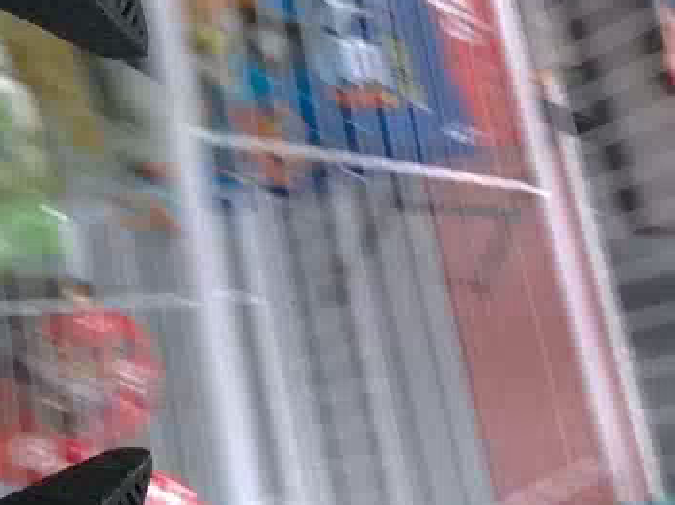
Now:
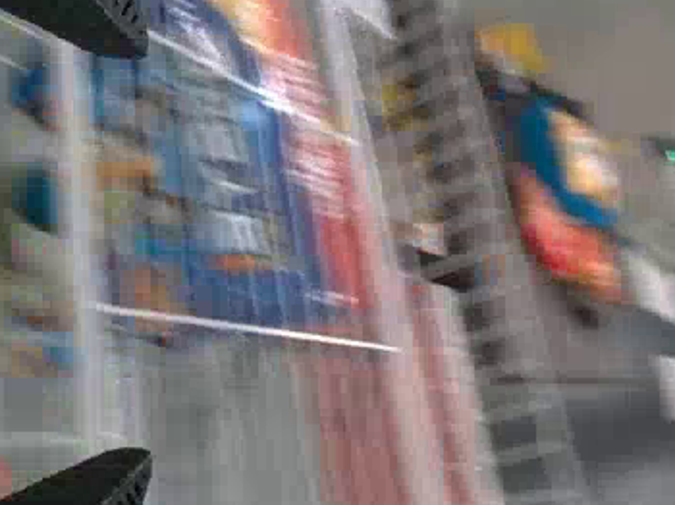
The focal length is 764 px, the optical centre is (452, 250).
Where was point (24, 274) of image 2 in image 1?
[132, 124]
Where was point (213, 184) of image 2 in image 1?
[324, 5]
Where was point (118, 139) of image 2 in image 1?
out of view
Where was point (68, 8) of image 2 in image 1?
on the gripper
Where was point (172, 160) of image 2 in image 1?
out of view
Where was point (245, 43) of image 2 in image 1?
out of view
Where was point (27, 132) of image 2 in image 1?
out of view
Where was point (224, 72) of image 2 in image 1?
out of view
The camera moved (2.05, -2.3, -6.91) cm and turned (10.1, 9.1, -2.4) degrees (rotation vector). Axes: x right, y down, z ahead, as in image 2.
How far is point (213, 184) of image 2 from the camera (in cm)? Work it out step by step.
Match in image 1: (324, 5)
Lens distortion: small
Corrected for the turn = (324, 5) rotated by (-10.1, -9.1, 2.4) degrees = (210, 133)
Disparity in y = 133 - 184 = -51 px
Pixels from centre = 133 - 250 = -117 px
Depth = (focal length · move down - pixels from centre · move ahead) / disparity = (764 · (-2.3) - (-117) · (-6.91)) / (-51) = (-1757.2 - 808.47) / (-51) = -2565.67 / (-51) = 50.3 cm
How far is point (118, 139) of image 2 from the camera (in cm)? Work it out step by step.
Match in image 1: out of view, so can't triangulate
Depth ≈ 50.4 cm
